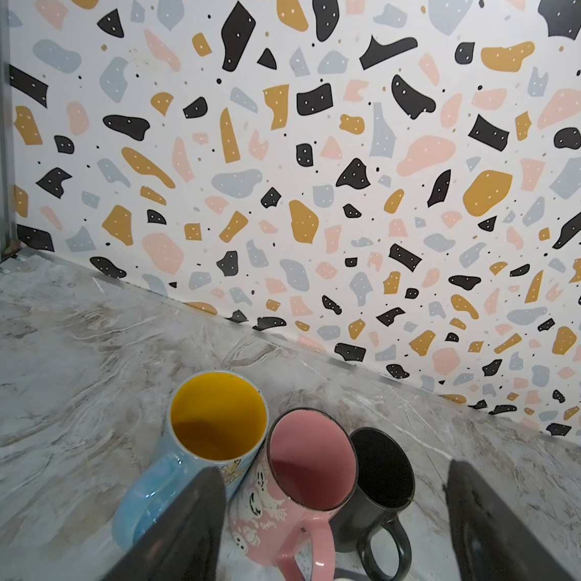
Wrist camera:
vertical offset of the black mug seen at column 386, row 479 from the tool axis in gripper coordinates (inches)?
Go 10.2 inches down.
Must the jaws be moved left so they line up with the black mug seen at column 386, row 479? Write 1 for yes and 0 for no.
0
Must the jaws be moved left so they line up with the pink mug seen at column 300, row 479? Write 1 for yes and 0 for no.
1
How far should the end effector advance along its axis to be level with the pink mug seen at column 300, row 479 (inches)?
Around 7.1 inches forward.
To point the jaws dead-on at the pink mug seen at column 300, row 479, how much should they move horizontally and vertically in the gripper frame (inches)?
It's 1.4 inches left and 9.5 inches down.
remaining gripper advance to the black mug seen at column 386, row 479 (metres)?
0.192 metres ahead.
